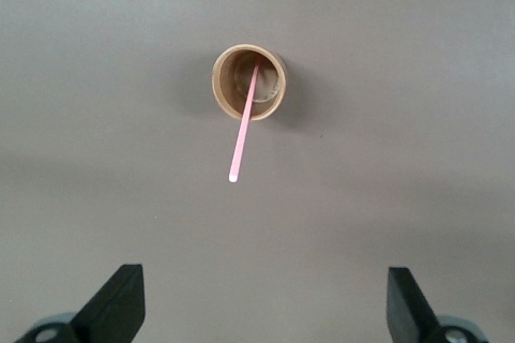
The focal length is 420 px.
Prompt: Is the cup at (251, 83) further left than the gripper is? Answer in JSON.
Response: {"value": true}

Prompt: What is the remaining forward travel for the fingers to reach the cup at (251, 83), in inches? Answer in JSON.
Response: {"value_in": 14.2}

